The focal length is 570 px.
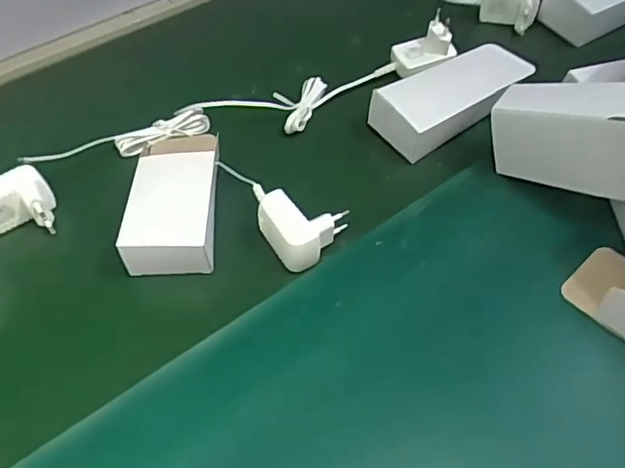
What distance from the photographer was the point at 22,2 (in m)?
0.589

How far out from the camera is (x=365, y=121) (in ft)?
1.792

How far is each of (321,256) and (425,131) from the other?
145mm

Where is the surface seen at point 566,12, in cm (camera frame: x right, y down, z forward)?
(27.5, -24.0, 61.4)

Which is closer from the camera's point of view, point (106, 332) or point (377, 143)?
point (106, 332)

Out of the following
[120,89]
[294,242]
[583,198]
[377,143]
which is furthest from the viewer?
[120,89]

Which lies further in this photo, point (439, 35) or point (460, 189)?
point (439, 35)

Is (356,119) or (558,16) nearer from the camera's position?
(356,119)

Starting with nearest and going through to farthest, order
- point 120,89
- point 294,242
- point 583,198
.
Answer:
point 294,242 < point 583,198 < point 120,89

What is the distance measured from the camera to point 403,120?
49.4 centimetres

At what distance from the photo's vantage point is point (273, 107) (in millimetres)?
544

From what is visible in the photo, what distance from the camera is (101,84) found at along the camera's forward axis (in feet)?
2.025

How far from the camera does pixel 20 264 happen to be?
1.510 ft

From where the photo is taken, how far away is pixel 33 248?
1.535 feet

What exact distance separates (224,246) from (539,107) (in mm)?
276

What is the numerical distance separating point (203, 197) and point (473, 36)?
1.336 ft

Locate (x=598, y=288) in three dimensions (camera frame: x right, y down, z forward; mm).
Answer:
(212, 40, 420)

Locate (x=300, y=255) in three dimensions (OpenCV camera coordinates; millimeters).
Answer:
(-9, 17, 427)

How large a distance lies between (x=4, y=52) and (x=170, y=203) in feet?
1.057

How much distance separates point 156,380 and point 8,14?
0.438 m

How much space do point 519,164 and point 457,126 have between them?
2.71 inches

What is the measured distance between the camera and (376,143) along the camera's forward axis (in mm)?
537

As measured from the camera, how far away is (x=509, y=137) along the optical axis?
467 millimetres
